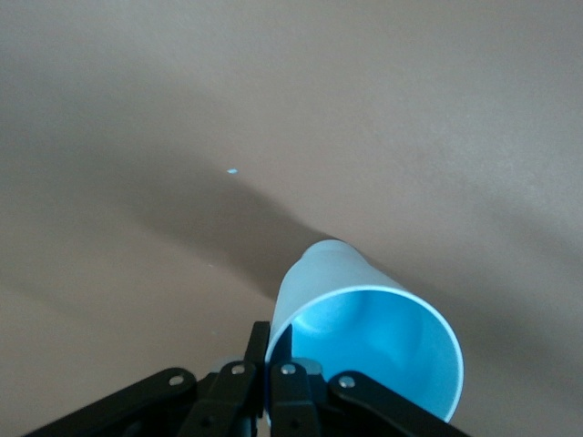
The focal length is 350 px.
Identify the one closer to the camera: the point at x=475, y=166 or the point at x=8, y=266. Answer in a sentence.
Of the two, the point at x=475, y=166 and the point at x=8, y=266, the one nearest the camera is the point at x=475, y=166.

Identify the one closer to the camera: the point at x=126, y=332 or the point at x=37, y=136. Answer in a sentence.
Of the two, the point at x=126, y=332 and the point at x=37, y=136, the one nearest the camera is the point at x=37, y=136.

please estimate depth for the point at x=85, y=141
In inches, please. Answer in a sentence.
The camera sees the point at x=85, y=141 at a depth of 11.7 inches.

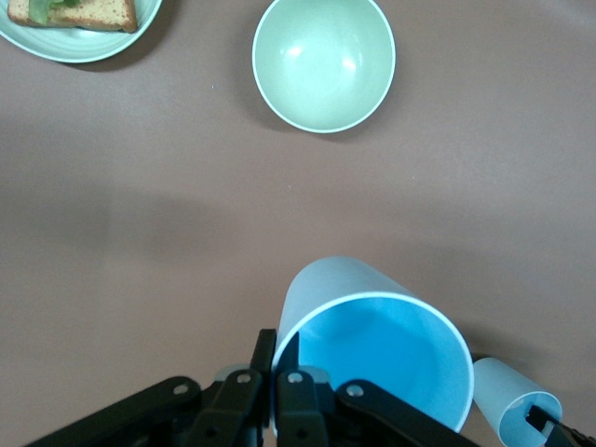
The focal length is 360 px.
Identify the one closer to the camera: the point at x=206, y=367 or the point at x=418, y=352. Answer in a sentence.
Of the two, the point at x=206, y=367 and the point at x=418, y=352, the one nearest the camera is the point at x=418, y=352.

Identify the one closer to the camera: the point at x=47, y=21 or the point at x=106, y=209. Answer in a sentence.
Of the two, the point at x=47, y=21 and the point at x=106, y=209, the one nearest the camera is the point at x=47, y=21.

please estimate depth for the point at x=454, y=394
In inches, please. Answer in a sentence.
The camera sees the point at x=454, y=394 at a depth of 5.6 inches.

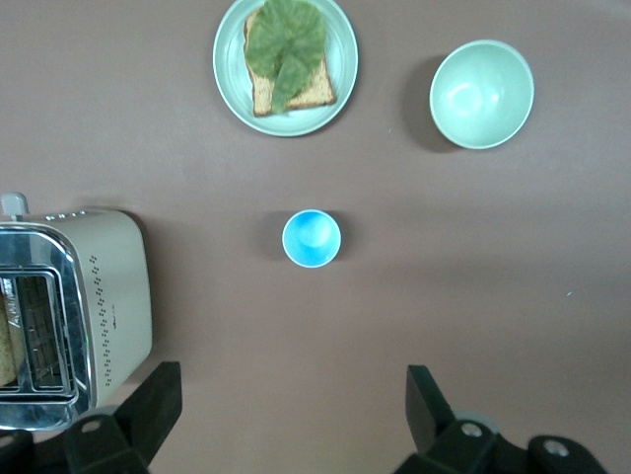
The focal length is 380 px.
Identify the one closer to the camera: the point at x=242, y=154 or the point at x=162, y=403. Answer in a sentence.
Of the two, the point at x=242, y=154 and the point at x=162, y=403, the one nearest the camera is the point at x=162, y=403.

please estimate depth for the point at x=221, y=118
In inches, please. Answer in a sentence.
The camera sees the point at x=221, y=118 at a depth of 21.9 inches.

